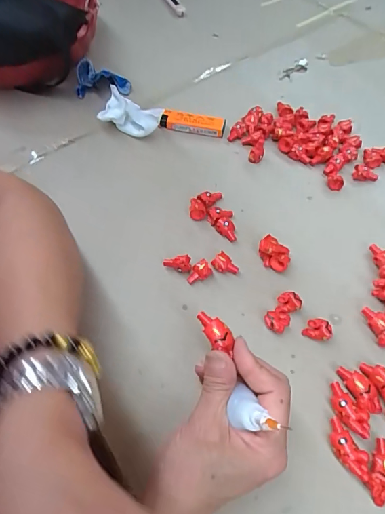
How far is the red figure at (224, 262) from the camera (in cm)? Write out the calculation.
Edges: (217, 253), (237, 274)
True size ≈ 2.7 cm
Apparent size = √((237 - 217)² + (274 - 253)²) = 29 px
Focal length ≈ 390 px
Distance = focal length · true size / apparent size = 390 · 2.7 / 29 = 36.3 cm
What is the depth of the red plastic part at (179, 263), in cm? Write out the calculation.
Edges: (163, 266), (190, 262)
True size ≈ 2.6 cm
Apparent size = √((190 - 163)² + (266 - 262)²) = 27 px
Distance = focal length · true size / apparent size = 390 · 2.6 / 27 = 37.6 cm
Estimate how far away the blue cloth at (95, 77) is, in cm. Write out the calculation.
Edges: (76, 85), (131, 85)
True size ≈ 7.2 cm
Apparent size = 131 - 76 = 55 px
Distance = focal length · true size / apparent size = 390 · 7.2 / 55 = 51.1 cm
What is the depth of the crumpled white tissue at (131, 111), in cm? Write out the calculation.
Edges: (106, 103), (157, 128)
True size ≈ 6.6 cm
Apparent size = √((157 - 106)² + (128 - 103)²) = 57 px
Distance = focal length · true size / apparent size = 390 · 6.6 / 57 = 45.2 cm
